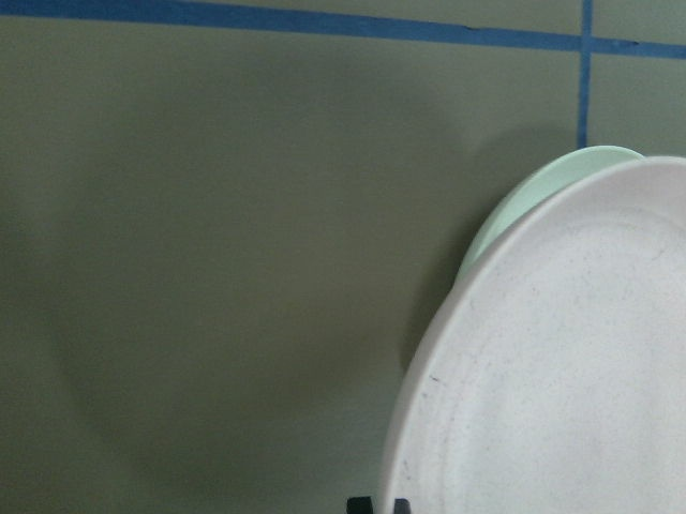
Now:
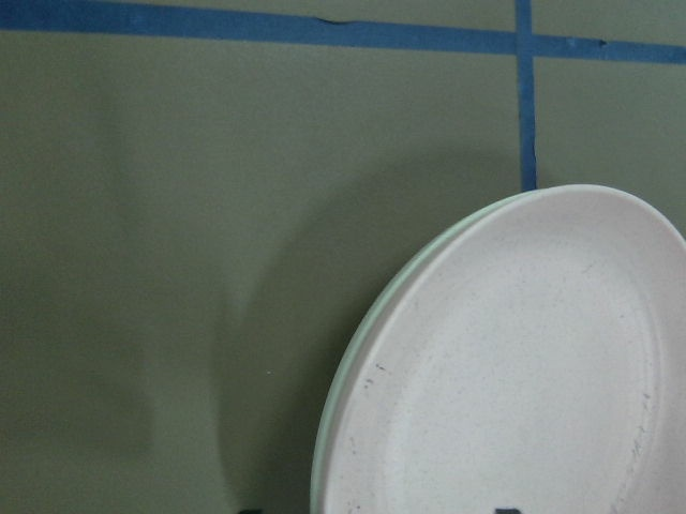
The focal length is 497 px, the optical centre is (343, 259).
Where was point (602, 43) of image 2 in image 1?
[636, 43]
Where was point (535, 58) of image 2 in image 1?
[592, 54]
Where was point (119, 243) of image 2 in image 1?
[345, 173]
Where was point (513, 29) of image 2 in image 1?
[580, 33]
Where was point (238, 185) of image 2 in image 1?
[411, 138]
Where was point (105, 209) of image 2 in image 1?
[339, 150]
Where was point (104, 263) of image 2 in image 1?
[337, 186]
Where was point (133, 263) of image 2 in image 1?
[352, 187]
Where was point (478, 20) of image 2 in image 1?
[558, 27]
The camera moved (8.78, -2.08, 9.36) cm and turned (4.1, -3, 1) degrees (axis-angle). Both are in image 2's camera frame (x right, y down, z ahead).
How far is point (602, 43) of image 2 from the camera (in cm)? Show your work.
Match in image 1: (636, 43)
Lens distortion: small
Without the rotation = (636, 43) rotated by (-4.1, 3, -1) degrees = (659, 73)
Parallax in x = 659 - 602 = 57 px
Pixels from centre = 659 - 343 = 316 px
Depth = (focal length * move right - pixels from centre * move ahead) / parallax = (497 * 8.78 - 316 * 9.36) / 57 = (4363.66 - 2957.76) / 57 = 1405.9 / 57 = 24.7 cm
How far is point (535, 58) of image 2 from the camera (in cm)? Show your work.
Match in image 1: (592, 54)
Lens distortion: small
Without the rotation = (592, 54) rotated by (-4.1, 3, -1) degrees = (615, 85)
Parallax in x = 615 - 535 = 80 px
Pixels from centre = 615 - 343 = 272 px
Depth = (focal length * move right - pixels from centre * move ahead) / parallax = (497 * 8.78 - 272 * 9.36) / 80 = (4363.66 - 2545.92) / 80 = 1817.74 / 80 = 22.7 cm
